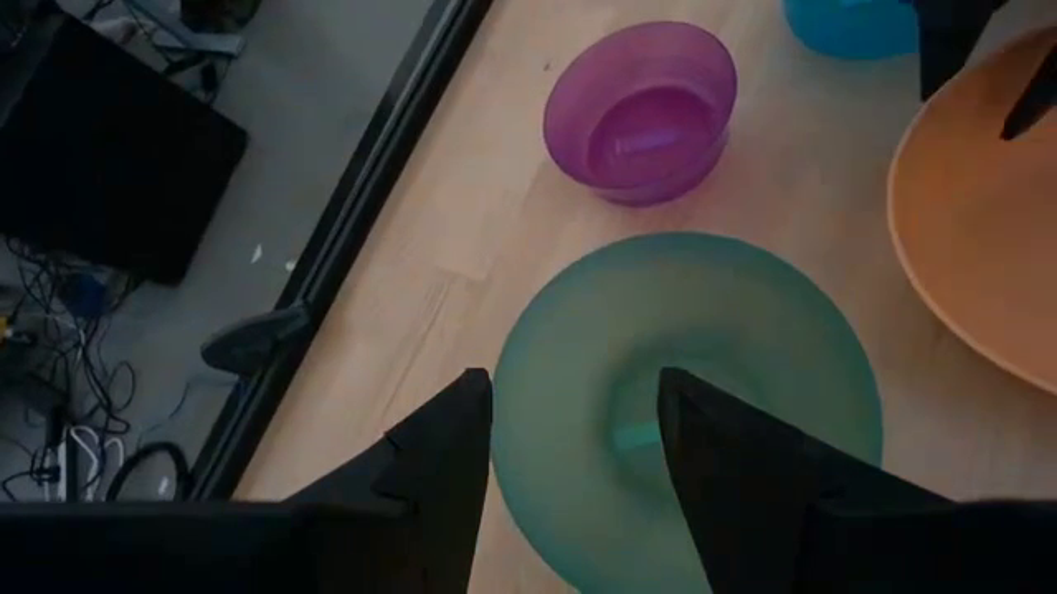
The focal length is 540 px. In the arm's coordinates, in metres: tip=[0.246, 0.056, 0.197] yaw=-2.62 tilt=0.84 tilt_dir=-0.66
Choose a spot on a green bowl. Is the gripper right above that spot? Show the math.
Green bowl: at (661, 314)
Spot straight below the gripper: (701, 479)
Gap right in the image ≈ -0.005 m
Gap up in the image ≈ 0.077 m
Image right, in the arm's axes = (cos(yaw), sin(yaw)) = (cos(-2.62), sin(-2.62)) = (-0.867, -0.498)
Image up, in the arm's axes = (-sin(yaw), cos(yaw)) = (0.498, -0.867)
Move = gap right · image right + gap up · image up = -0.005 · (-0.867, -0.498) + 0.077 · (0.498, -0.867) = (0.043, -0.064) m
Target = tip + move = (0.246, 0.056) + (0.043, -0.064) = (0.289, -0.008) m
Length of the move = √(0.043² + (-0.064)²) = 0.077 m
Lined up (within 0.02 m)? 0.077 ≥ 0.02, so no
